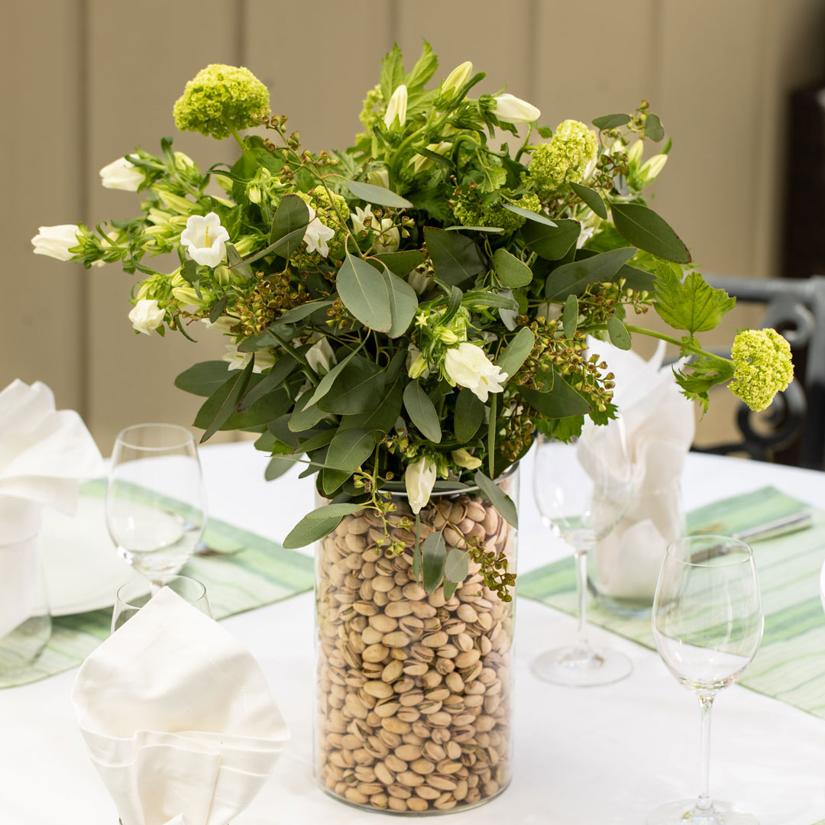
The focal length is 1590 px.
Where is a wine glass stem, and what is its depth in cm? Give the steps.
Location: (705, 753)
Edge pixels: (704, 810), (705, 695)
Span in the image = √((705 − 704)² + (810 − 695)²) = 115 px
Physical span ≈ 8.1 cm
Depth = focal length × physical span ÷ span in the image = 1590 × 8.1 ÷ 115 = 112.0 cm
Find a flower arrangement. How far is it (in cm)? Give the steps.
Location: (409, 286)
Edge pixels: (33, 240), (784, 344)
Span in the image = √((784 − 33)² + (344 − 240)²) = 758 px
Physical span ≈ 51.3 cm
Depth = focal length × physical span ÷ span in the image = 1590 × 51.3 ÷ 758 = 107.6 cm
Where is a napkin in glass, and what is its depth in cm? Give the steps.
Location: (651, 472)
Edge pixels: (637, 598), (661, 343)
Span in the image = √((661 − 637)² + (598 − 343)²) = 256 px
Physical span ≈ 23.3 cm
Depth = focal length × physical span ÷ span in the image = 1590 × 23.3 ÷ 256 = 144.7 cm
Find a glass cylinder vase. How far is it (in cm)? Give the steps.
Location: (414, 664)
Edge pixels: (409, 813), (434, 496)
Span in the image = √((434 − 409)² + (813 − 496)²) = 318 px
Physical span ≈ 22.5 cm
Depth = focal length × physical span ÷ span in the image = 1590 × 22.5 ÷ 318 = 112.5 cm
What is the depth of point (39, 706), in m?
1.272
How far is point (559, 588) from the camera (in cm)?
151.5
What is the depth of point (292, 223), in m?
1.005
